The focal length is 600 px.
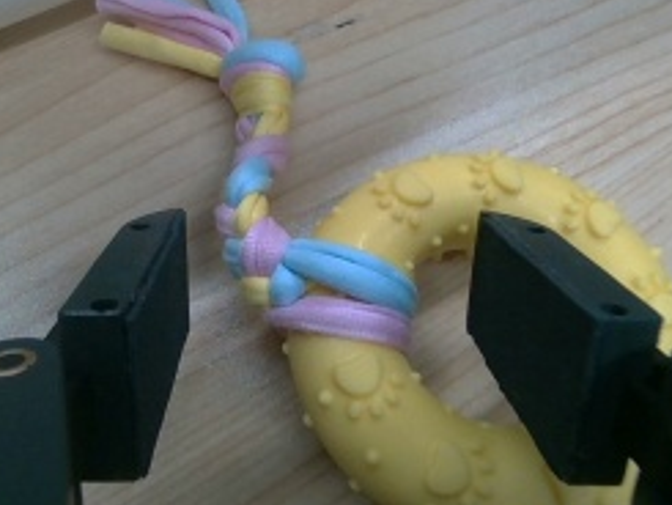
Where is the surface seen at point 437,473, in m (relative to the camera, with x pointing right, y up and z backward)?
(0.015, -0.032, -0.091)

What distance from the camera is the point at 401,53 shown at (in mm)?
145

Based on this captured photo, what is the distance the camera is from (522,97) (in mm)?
144

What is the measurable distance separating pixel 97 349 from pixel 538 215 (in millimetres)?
79

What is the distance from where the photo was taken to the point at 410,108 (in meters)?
0.139

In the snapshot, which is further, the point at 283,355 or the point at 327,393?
the point at 283,355

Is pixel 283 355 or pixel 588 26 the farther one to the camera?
pixel 588 26

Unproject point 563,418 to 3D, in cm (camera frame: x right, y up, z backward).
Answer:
(2.7, -2.0, -7.5)

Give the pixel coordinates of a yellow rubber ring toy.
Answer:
(462, 358)

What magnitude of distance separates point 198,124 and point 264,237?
45mm

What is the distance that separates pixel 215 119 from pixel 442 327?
2.63 inches

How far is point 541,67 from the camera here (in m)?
0.148

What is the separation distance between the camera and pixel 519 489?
9.2 centimetres

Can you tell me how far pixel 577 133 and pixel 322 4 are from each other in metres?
0.069

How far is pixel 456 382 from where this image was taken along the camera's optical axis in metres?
0.117

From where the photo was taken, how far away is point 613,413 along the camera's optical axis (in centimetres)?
7.3

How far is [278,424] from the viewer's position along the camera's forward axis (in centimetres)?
11.0
